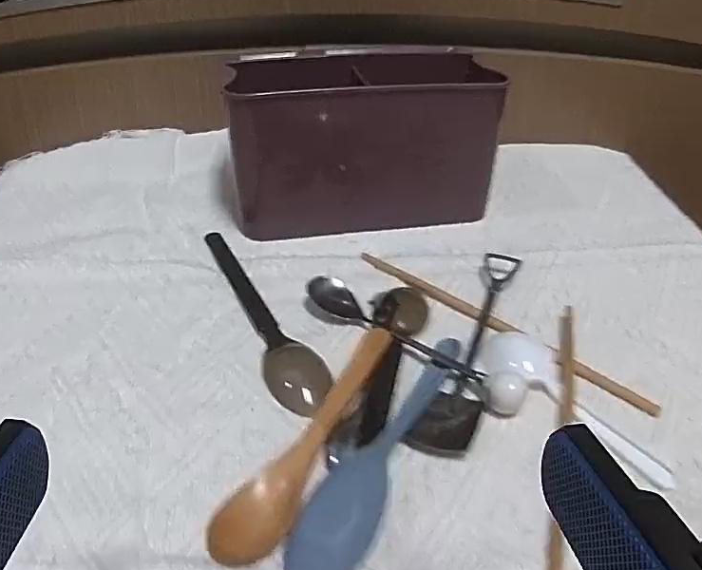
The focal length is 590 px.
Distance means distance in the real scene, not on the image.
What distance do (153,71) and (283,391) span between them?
12.70 inches

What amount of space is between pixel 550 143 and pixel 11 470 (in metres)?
0.537

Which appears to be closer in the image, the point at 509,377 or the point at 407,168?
the point at 509,377

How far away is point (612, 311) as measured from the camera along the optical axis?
343 mm

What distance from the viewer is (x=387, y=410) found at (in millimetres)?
273

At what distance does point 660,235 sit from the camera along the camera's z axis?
41.3 cm

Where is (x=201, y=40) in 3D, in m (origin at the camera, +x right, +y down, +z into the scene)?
(-0.124, -0.208, 0.454)

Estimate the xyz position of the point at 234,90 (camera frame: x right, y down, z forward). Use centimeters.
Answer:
(-7.4, -12.5, 35.5)

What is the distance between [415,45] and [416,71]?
0.076 metres

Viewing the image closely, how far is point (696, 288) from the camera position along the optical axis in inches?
14.20

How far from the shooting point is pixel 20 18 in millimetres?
406

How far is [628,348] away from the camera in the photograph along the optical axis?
316 mm

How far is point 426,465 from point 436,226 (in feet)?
0.666

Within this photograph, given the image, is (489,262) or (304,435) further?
(489,262)

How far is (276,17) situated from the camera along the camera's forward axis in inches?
17.57

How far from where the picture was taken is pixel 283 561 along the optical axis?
209 millimetres

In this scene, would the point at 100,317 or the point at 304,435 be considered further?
the point at 100,317

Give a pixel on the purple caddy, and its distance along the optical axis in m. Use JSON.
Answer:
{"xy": [362, 150], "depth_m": 0.365}
